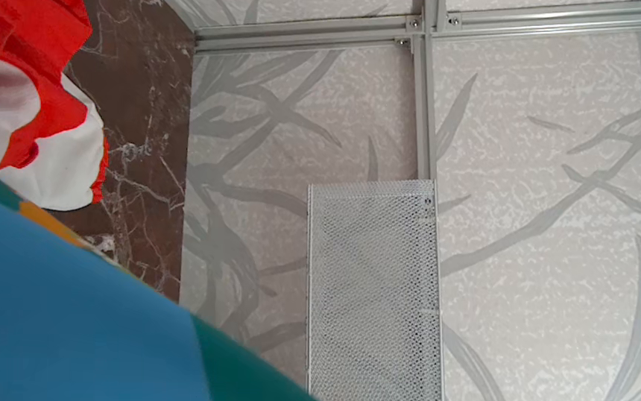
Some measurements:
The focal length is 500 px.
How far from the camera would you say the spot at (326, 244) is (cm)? Around 73.9 centimetres
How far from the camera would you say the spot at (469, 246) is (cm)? Around 75.6 centimetres
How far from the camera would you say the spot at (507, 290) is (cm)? Around 73.2 centimetres
